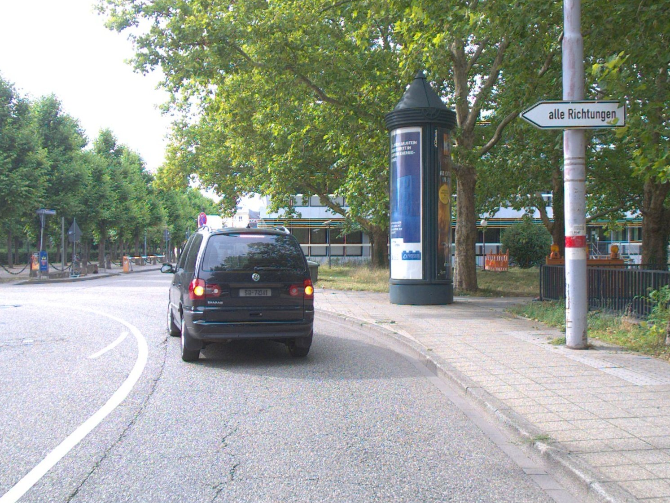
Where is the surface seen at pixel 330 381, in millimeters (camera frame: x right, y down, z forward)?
(-57, 1417, 8282)

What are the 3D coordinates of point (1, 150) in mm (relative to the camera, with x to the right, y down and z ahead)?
(-15873, -4555, 34176)

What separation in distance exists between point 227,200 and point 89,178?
319 inches

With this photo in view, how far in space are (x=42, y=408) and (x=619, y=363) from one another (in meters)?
6.28

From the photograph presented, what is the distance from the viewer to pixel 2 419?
6348mm

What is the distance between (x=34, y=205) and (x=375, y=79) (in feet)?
84.1

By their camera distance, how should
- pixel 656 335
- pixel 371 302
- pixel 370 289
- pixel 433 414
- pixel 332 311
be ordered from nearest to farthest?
pixel 433 414 → pixel 656 335 → pixel 332 311 → pixel 371 302 → pixel 370 289

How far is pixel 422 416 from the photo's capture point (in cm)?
659

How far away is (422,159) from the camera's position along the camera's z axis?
55.6ft

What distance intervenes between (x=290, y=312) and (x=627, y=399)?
4.04m

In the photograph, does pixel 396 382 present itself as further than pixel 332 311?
No

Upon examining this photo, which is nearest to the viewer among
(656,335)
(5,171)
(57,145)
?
(656,335)

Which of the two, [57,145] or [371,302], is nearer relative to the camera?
[371,302]

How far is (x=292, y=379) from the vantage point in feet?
27.5

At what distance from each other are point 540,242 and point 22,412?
1905 inches

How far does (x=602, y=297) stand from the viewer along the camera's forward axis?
15.0 meters

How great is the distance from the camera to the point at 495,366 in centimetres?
859

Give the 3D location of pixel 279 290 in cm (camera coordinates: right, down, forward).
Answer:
(-69, 47, 903)

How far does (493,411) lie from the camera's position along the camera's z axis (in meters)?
6.61

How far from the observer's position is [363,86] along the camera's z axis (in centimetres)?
2012

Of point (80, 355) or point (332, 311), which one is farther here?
point (332, 311)

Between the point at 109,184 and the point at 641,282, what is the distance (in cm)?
4151

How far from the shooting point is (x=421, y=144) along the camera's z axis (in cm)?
1694
